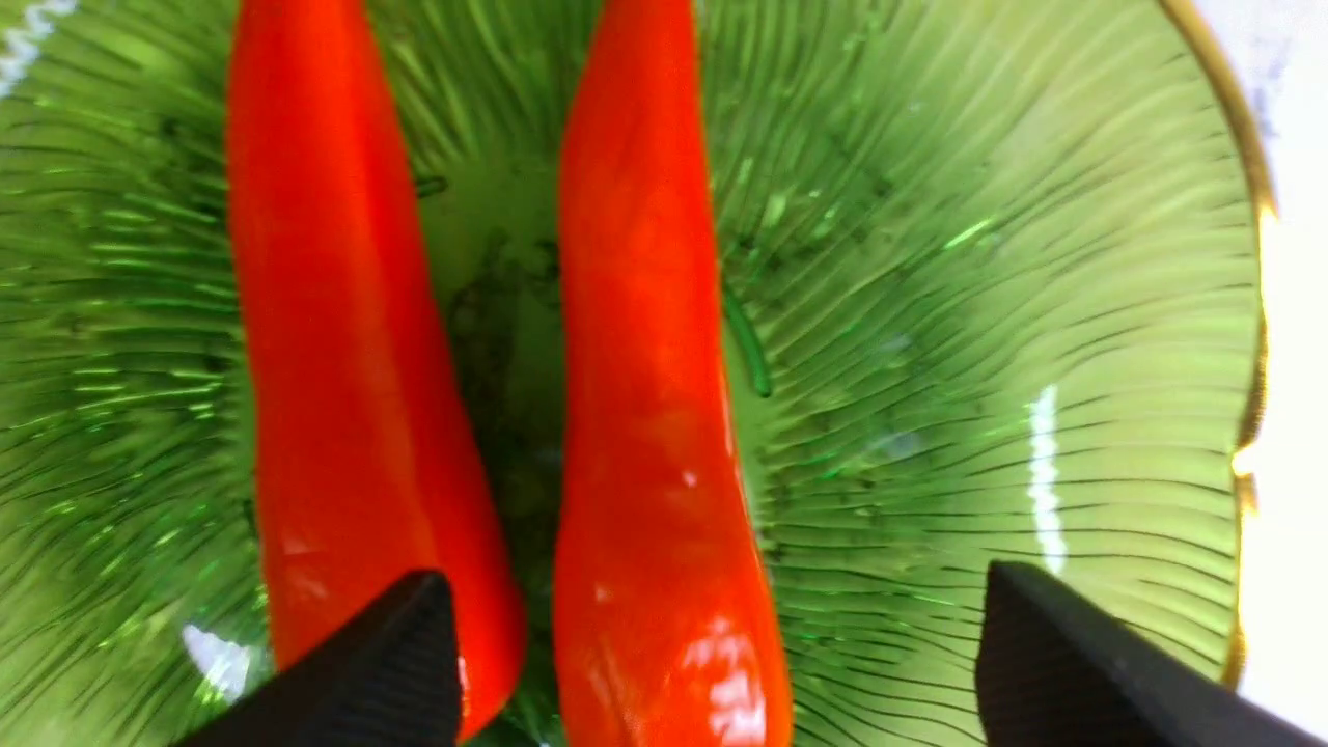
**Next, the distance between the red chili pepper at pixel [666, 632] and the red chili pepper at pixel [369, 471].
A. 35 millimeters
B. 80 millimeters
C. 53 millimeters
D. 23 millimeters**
C

